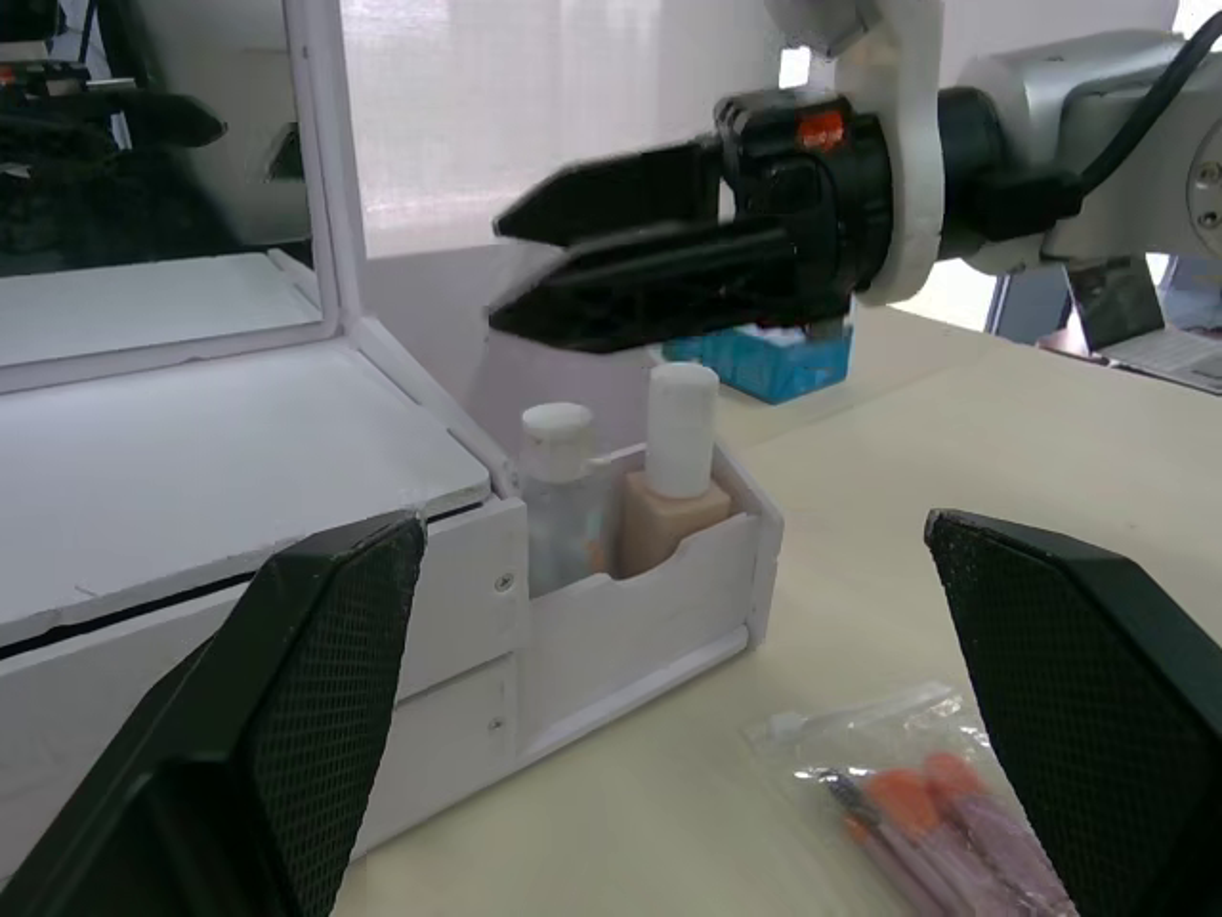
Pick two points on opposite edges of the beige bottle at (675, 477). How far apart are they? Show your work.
Real size ≈ 6.8 cm
Edges: (675, 363), (675, 547)
Size in pixels = 547 - 363 = 184 px
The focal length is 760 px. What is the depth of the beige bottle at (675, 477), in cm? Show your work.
Distance = focal length * real size / size in pixels = 760 * 6.8 / 184 = 28.1 cm
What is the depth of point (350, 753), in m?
0.074
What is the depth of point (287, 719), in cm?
6.3
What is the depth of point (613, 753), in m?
0.267
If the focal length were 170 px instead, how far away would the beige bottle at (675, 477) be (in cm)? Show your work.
Distance = focal length * real size / size in pixels = 170 * 6.8 / 184 = 6.3 cm
